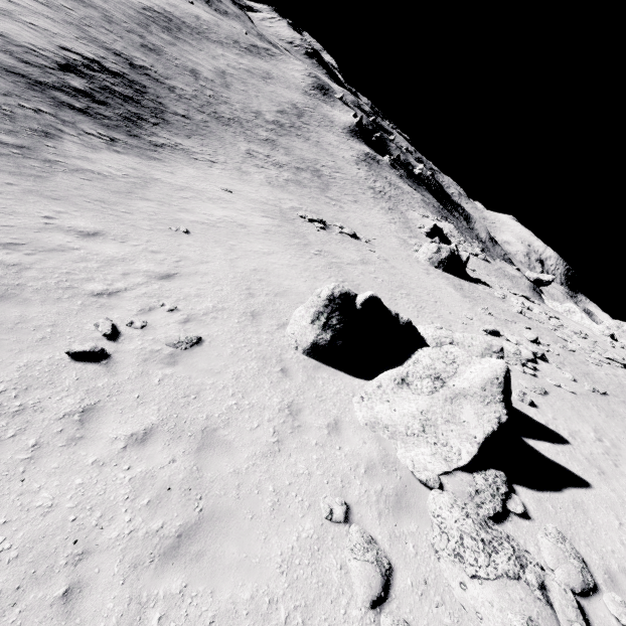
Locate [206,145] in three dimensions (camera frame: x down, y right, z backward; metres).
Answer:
(-17.68, -11.19, -33.65)

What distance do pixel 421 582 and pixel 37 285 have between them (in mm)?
10811

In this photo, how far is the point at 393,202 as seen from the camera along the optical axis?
5995cm

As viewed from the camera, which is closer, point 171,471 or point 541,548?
point 171,471

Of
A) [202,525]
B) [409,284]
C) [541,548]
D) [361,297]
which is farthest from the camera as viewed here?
[409,284]

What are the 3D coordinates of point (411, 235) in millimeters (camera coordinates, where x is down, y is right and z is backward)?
(-11467, 14346, -47101)

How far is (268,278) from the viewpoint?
14035 mm

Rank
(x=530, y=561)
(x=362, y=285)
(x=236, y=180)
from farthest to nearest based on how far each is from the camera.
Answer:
(x=236, y=180) > (x=362, y=285) > (x=530, y=561)

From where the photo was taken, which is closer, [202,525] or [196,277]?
[202,525]

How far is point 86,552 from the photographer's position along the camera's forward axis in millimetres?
4460

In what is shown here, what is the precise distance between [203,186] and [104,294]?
16.7 meters

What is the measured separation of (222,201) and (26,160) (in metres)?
10.4

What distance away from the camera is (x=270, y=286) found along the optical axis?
1340 cm

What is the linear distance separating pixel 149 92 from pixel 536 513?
1767 inches

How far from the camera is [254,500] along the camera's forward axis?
228 inches

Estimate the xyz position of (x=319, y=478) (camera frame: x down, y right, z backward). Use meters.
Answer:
(3.36, 0.13, -6.59)

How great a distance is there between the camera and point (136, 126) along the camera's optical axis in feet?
84.3

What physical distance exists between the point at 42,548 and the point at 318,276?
13.6 meters

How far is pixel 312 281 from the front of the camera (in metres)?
15.5

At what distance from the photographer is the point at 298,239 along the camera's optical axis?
836 inches

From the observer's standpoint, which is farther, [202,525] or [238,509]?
[238,509]

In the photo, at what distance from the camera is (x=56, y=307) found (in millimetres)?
7965

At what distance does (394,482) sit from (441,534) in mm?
1228
